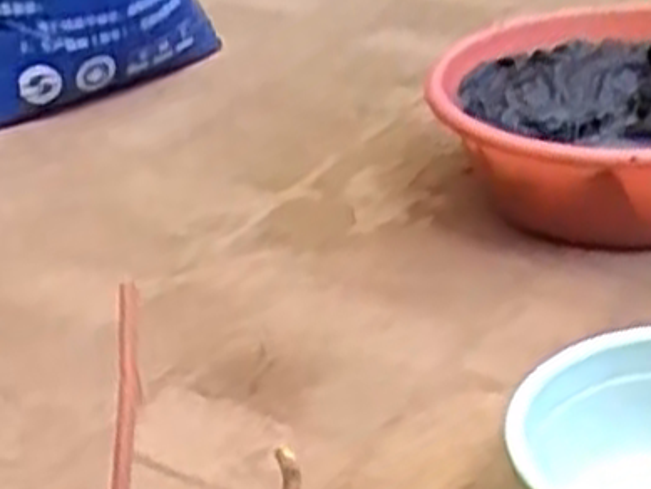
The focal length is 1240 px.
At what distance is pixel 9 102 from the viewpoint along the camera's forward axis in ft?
5.896

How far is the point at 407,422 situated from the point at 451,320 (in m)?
0.153

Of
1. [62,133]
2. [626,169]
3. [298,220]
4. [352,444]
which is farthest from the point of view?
[62,133]

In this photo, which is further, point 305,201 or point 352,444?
point 305,201

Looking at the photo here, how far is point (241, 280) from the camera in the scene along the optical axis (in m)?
1.383

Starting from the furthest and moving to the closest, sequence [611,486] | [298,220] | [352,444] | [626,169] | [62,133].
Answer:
[62,133] → [298,220] → [626,169] → [352,444] → [611,486]

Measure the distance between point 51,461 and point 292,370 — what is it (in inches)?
10.01

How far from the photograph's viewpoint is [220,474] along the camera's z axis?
43.30 inches

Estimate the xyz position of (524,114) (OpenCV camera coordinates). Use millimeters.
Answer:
(222, -144, 1393)

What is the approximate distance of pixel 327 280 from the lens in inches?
53.19

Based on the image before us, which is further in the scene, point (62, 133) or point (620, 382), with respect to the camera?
point (62, 133)

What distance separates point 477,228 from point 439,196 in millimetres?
112

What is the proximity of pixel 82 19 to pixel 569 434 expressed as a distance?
98.8 cm

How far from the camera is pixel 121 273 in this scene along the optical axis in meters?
1.475

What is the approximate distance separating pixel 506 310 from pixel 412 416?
179 millimetres

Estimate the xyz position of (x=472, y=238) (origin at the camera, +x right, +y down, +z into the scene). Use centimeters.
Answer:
(16.1, -0.6, 135.9)

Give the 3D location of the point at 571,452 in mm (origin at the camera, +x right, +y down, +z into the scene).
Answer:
(198, 168, 994)

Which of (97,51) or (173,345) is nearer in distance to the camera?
(173,345)

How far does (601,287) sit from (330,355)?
289 millimetres

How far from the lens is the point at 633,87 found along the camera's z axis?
4.710 ft

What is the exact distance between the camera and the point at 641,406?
0.989 metres

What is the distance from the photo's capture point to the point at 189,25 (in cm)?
187.6

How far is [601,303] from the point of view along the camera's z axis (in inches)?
49.67
